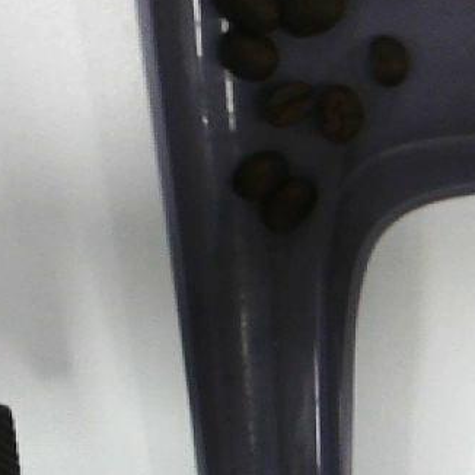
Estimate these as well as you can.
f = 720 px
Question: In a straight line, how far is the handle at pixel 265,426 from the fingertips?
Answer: approx. 4.6 centimeters

